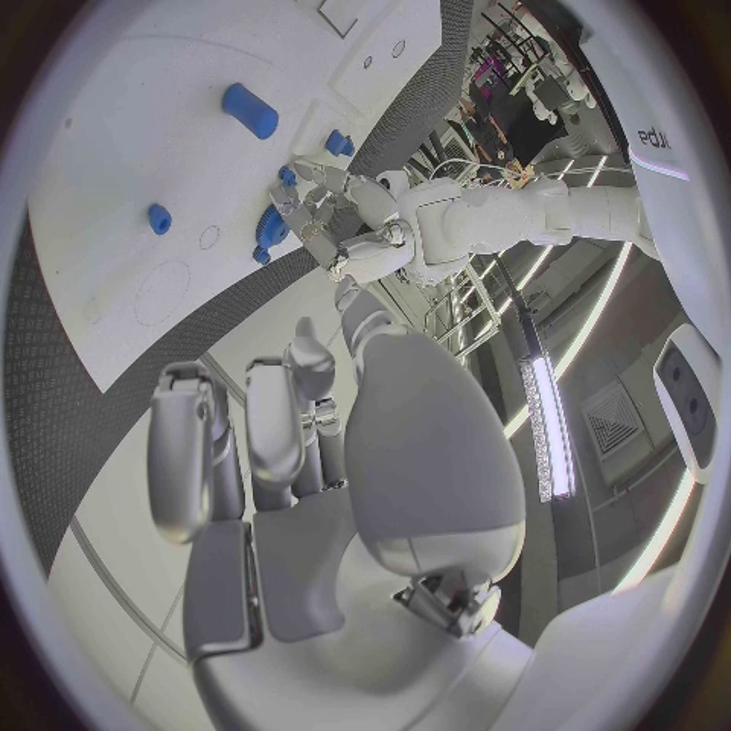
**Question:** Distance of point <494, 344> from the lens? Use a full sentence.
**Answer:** From where the picture was taken, point <494, 344> is about 2251 mm away.

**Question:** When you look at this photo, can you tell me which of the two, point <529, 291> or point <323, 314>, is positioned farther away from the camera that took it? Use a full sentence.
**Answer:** Of point <529, 291> and point <323, 314>, the one with the larger depth is point <529, 291>.

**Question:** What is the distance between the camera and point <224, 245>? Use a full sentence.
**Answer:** Along the camera's viewing axis, point <224, 245> is 187 mm out.

